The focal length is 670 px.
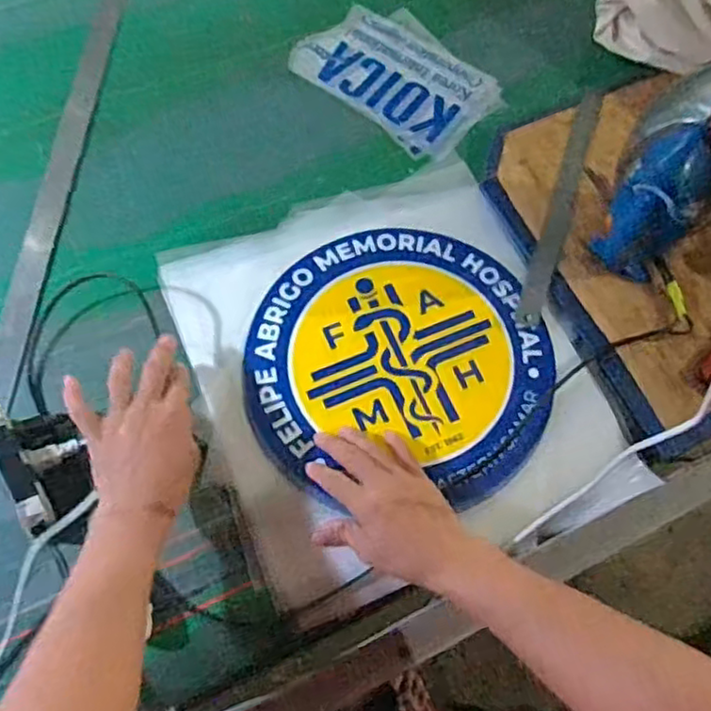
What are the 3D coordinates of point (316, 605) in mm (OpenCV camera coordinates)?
(-32, 214, 570)

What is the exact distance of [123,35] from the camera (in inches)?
31.98

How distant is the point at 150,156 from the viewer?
749mm

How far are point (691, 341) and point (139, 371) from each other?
51.6 cm

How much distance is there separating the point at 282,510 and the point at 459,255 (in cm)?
31.3

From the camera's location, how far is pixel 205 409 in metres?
0.629

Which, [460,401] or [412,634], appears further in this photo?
[460,401]

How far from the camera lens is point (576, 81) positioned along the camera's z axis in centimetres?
79.2

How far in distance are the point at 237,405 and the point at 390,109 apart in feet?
1.276

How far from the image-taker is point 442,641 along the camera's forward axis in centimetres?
55.3

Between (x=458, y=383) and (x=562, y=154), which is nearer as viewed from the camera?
(x=458, y=383)

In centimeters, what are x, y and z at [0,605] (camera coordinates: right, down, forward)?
(-30.2, 21.4, 58.5)

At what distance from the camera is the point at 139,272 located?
0.695 metres

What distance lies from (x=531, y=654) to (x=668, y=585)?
1193mm

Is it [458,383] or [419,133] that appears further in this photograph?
[419,133]

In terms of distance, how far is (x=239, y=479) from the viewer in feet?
1.970

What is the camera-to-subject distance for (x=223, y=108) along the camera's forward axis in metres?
0.780

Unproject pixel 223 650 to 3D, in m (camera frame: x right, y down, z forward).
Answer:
(-0.109, 0.246, 0.557)

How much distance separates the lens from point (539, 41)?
0.831m

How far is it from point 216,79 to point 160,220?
0.192 m

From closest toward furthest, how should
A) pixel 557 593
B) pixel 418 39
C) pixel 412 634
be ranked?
pixel 557 593 → pixel 412 634 → pixel 418 39

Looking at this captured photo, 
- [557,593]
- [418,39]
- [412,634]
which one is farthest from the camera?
[418,39]

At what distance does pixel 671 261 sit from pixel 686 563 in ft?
3.334
